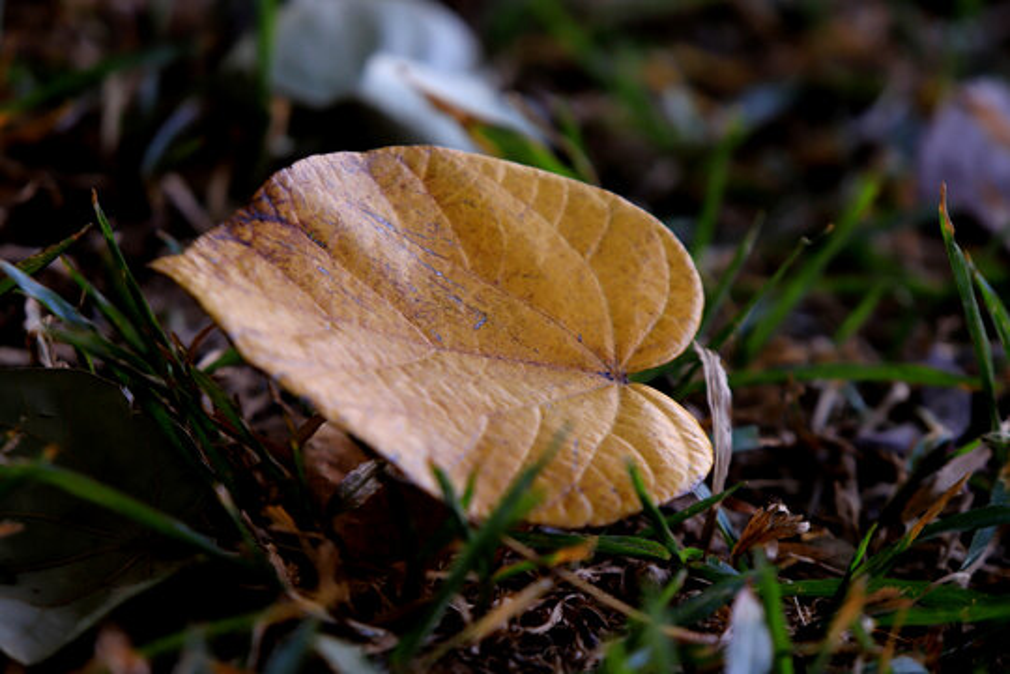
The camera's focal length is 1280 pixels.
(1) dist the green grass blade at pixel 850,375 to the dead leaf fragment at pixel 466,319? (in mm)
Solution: 64 mm
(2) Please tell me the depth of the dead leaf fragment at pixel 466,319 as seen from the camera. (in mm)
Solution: 140 mm
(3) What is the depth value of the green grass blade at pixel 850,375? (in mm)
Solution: 177 mm
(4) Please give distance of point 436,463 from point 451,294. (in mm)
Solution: 24 mm
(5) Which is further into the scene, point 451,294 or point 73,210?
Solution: Point 73,210
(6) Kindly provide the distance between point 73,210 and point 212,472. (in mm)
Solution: 71 mm
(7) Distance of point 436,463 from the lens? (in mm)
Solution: 125 mm
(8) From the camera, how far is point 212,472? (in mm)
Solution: 143 mm
